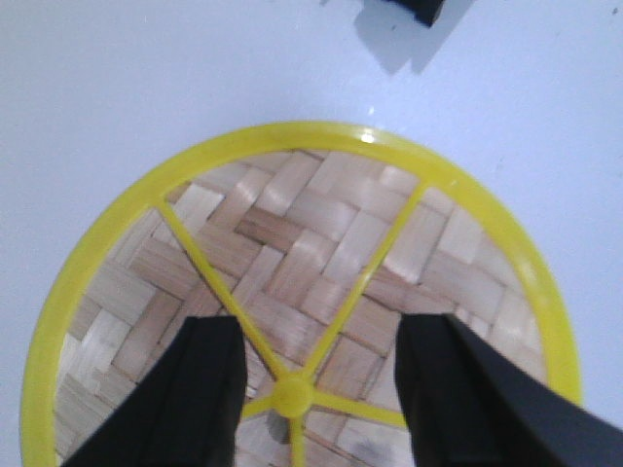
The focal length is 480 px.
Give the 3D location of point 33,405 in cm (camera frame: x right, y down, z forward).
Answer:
(-10.1, 6.7, 17.7)

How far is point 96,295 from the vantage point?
0.17m

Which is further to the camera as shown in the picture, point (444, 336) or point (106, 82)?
point (106, 82)

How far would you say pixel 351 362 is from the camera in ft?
0.60

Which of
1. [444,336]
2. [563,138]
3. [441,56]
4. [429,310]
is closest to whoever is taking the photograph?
[444,336]

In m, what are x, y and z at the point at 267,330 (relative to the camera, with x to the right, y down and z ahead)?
(-0.014, 0.038, 0.168)

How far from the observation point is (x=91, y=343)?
0.17 m

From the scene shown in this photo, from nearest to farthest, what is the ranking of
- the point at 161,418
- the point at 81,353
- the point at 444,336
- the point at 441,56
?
the point at 161,418 < the point at 444,336 < the point at 81,353 < the point at 441,56

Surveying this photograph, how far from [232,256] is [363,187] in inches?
2.34

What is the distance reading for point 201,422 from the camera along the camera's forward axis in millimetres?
77

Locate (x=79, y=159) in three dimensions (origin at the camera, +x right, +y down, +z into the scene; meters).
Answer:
(-0.164, -0.045, 0.346)

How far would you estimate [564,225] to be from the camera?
12.77 inches

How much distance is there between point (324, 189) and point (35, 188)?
0.25m

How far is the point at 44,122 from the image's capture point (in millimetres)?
354

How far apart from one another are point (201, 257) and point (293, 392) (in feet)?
0.19

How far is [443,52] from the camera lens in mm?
365

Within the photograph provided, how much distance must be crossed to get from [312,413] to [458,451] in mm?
115

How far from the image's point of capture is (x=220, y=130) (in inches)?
13.85

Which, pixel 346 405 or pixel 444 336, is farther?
pixel 346 405

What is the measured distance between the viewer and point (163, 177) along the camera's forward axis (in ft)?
0.60

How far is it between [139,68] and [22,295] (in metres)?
0.18

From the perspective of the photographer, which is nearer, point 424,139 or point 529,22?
point 424,139

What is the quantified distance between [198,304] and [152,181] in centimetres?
5.1
